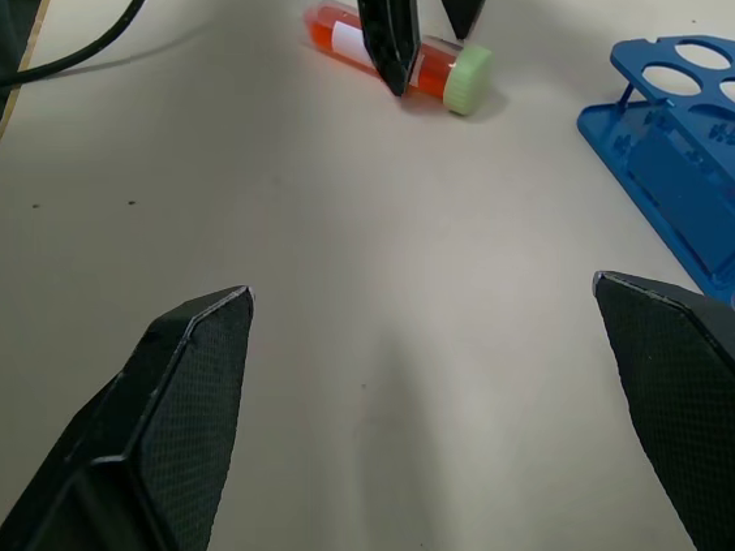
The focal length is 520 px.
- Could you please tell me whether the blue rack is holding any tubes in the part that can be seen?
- No, the visible part of the blue rack has no tubes in it.
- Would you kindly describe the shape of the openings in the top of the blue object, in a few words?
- Round holes
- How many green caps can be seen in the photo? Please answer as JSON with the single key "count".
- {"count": 1}
- Checking: how far is the tube at (430,74) from my camera right now?
- 25.1 centimeters
- Give the depth of the surface at (713,78) relative to the camera.
- 23.2 centimeters
